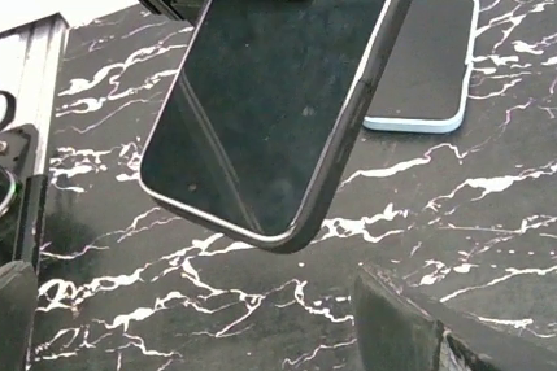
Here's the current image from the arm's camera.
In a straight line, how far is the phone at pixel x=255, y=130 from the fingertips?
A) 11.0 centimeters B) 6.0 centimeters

B)

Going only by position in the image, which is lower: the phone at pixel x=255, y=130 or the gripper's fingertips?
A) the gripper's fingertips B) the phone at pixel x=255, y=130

A)

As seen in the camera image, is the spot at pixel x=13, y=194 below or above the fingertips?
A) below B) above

B)

